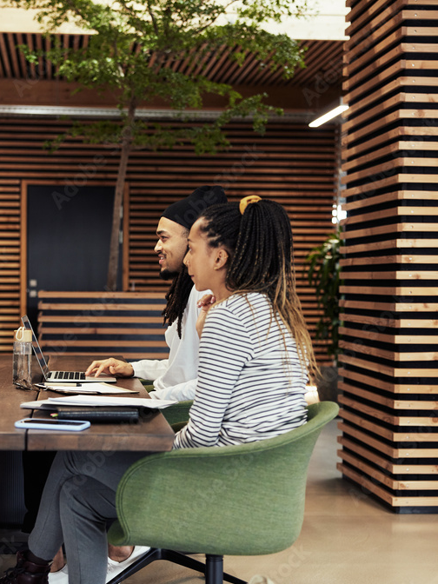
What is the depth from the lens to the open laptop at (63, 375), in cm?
308.2
